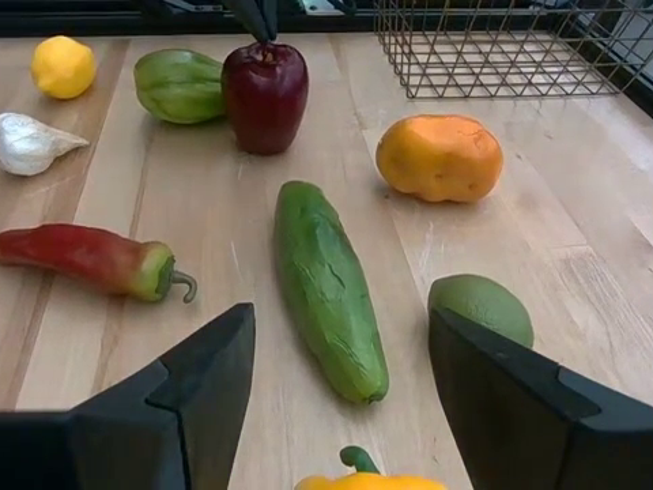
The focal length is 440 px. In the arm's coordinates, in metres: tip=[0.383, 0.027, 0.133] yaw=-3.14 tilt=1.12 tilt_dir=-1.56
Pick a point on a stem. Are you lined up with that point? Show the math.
Stem: pixel (355, 458)
Going straight down, the gripper lands at: (336, 466)
Offset right in the picture ≈ 0.008 m
Offset up in the picture ≈ 0.002 m
Picture right, in the arm's axes = (cos(yaw), sin(yaw)) = (cos(-3.14), sin(-3.14)) = (-1.000, -0.002)
Picture up, in the arm's axes = (-sin(yaw), cos(yaw)) = (0.002, -1.000)
Move = offset right × picture right + offset up × picture up = 0.008 × (-1.000, -0.002) + 0.002 × (0.002, -1.000) = (-0.008, -0.002) m
New position = tip + move = (0.383, 0.027) + (-0.008, -0.002) = (0.375, 0.025) m
Distance to move = √((-0.008)² + (-0.002)²) = 0.008 m
Lined up (within 0.02 m)? 0.008 < 0.02, so yes
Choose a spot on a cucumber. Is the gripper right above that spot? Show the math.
Cucumber: pixel (320, 272)
Going straight down, the gripper lands at: (336, 466)
Offset right in the picture ≈ -0.005 m
Offset up in the picture ≈ 0.099 m
Picture right, in the arm's axes = (cos(yaw), sin(yaw)) = (cos(-3.14), sin(-3.14)) = (-1.000, -0.002)
Picture up, in the arm's axes = (-sin(yaw), cos(yaw)) = (0.002, -1.000)
Move = offset right × picture right + offset up × picture up = -0.005 × (-1.000, -0.002) + 0.099 × (0.002, -1.000) = (0.005, -0.099) m
New position = tip + move = (0.383, 0.027) + (0.005, -0.099) = (0.388, -0.072) m
Distance to move = √(0.005² + (-0.099)²) = 0.099 m
Lined up (within 0.02 m)? 0.099 ≥ 0.02, so no
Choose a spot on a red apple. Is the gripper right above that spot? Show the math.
Red apple: pixel (265, 76)
Going straight down, the gripper lands at: (336, 466)
Offset right in the picture ≈ -0.043 m
Offset up in the picture ≈ 0.254 m
Picture right, in the arm's axes = (cos(yaw), sin(yaw)) = (cos(-3.14), sin(-3.14)) = (-1.000, -0.002)
Picture up, in the arm's axes = (-sin(yaw), cos(yaw)) = (0.002, -1.000)
Move = offset right × picture right + offset up × picture up = -0.043 × (-1.000, -0.002) + 0.254 × (0.002, -1.000) = (0.044, -0.254) m
New position = tip + move = (0.383, 0.027) + (0.044, -0.254) = (0.427, -0.227) m
Distance to move = √(0.044² + (-0.254)²) = 0.258 m
Lined up (within 0.02 m)? 0.258 ≥ 0.02, so no
